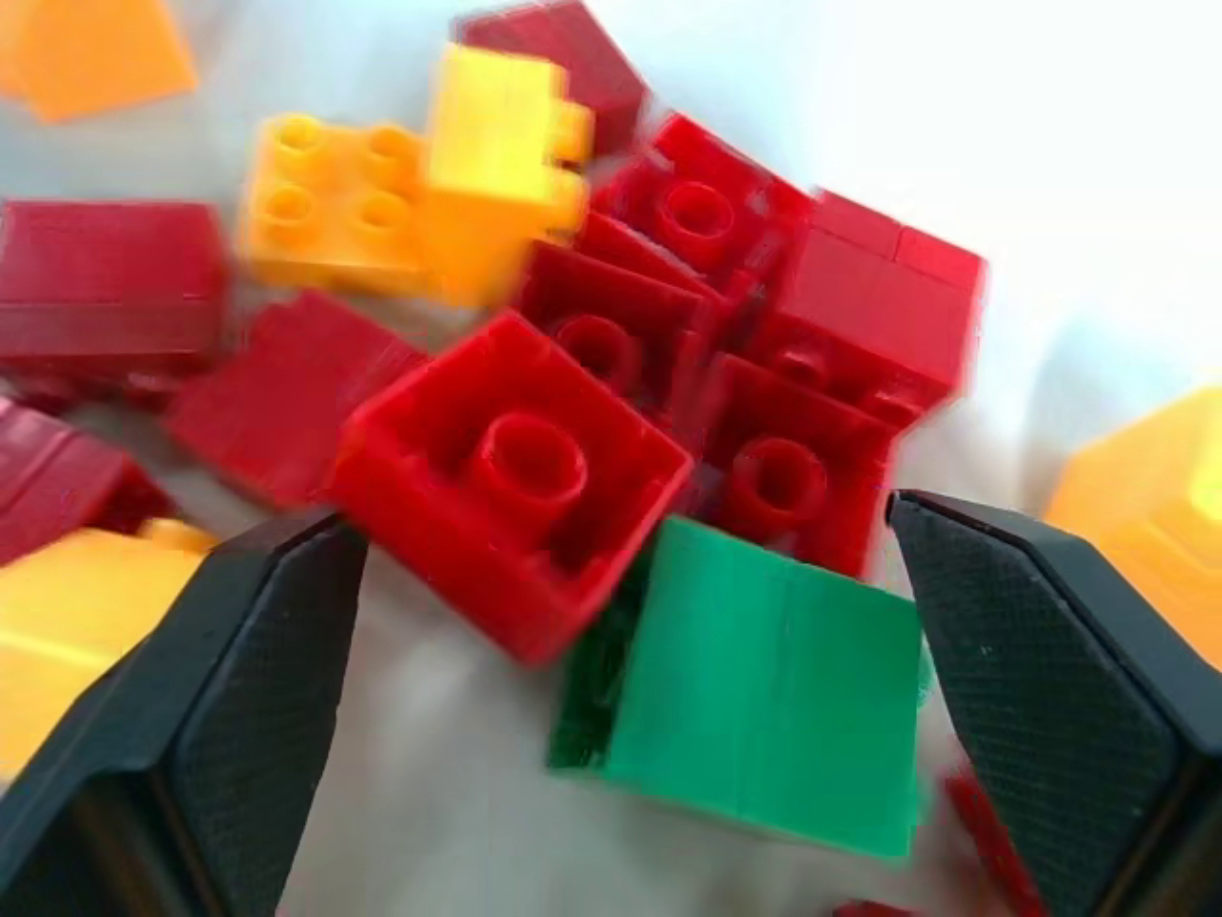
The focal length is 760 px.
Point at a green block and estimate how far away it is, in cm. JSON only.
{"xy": [768, 694], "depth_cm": 9.2}
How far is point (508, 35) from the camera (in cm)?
14.0
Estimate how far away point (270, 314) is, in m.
0.110
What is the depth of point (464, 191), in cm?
11.0
